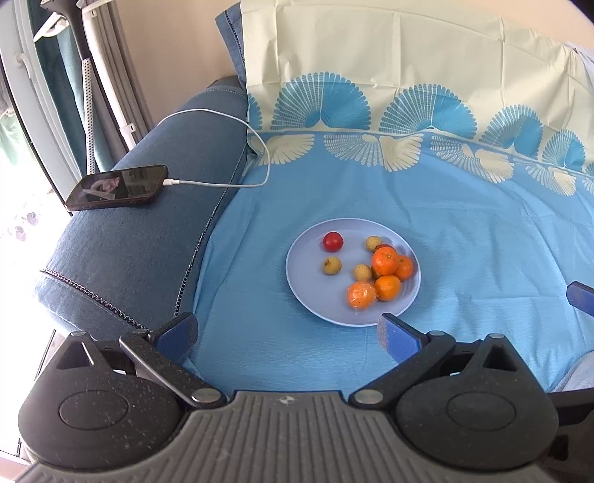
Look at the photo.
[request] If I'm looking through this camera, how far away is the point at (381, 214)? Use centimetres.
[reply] Close to 48.3 centimetres.
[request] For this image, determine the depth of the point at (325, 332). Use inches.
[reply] Approximately 13.5 inches.
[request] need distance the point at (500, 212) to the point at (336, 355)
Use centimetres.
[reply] About 45.9 centimetres apart.
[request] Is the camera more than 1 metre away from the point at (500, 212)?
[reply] nope
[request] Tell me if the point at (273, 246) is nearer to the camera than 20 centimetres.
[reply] nope
